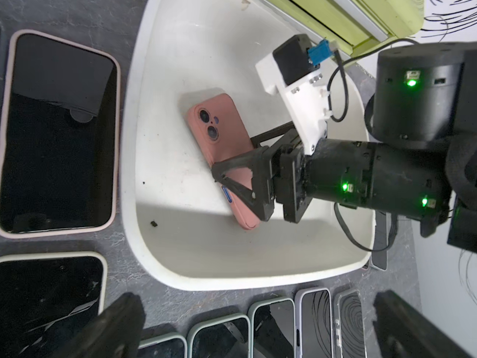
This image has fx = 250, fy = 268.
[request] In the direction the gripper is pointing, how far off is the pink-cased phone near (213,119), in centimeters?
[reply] 20 cm
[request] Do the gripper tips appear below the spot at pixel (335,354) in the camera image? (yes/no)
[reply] no
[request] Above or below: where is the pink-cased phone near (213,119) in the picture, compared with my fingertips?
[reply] above
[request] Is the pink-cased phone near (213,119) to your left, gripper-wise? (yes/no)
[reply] yes
